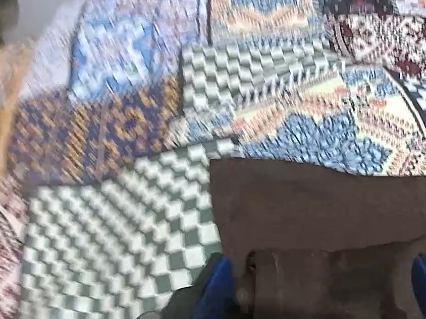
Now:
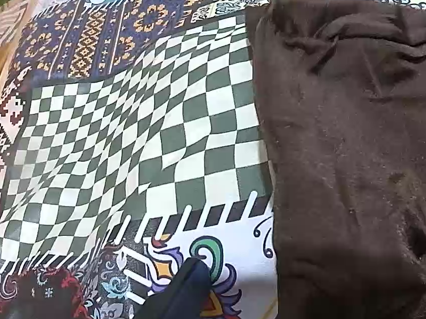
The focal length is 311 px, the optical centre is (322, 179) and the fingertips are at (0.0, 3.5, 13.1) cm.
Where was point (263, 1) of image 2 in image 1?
[228, 128]
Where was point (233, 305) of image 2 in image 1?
out of view
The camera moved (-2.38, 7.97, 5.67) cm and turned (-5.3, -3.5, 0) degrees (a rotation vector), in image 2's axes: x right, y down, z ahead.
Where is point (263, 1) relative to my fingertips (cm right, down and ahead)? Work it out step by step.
In image 1: (228, 128)
Lens distortion: too large to triangulate
Depth ~ 24.1 cm
Right of the camera ~ -5.3 cm
Down from the camera ~ -15.9 cm
Offset = (right, down, depth) - fingertips = (-5.3, -15.9, 24.1) - (0.0, 3.5, 13.1) = (-5.3, -19.4, 11.0) cm
Would closing now pinch that exact spot? no
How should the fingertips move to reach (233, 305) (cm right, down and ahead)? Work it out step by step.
In image 1: out of view, so can't triangulate
Depth ~ 11.2 cm
Right of the camera ~ -3.5 cm
Down from the camera ~ 5.0 cm
Offset = (right, down, depth) - fingertips = (-3.5, 5.0, 11.2) - (0.0, 3.5, 13.1) = (-3.5, 1.5, -1.9) cm
Would closing now pinch that exact spot? maybe
